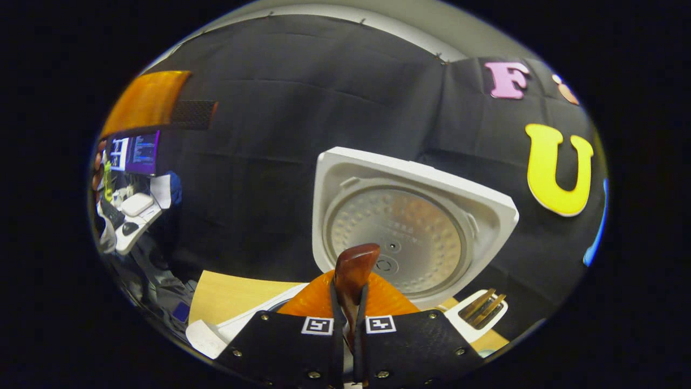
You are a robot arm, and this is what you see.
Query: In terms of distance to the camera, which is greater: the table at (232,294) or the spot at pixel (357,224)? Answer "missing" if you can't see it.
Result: The table at (232,294).
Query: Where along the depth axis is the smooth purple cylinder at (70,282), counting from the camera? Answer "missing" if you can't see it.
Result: missing
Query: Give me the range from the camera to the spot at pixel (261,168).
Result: Around 774 millimetres.
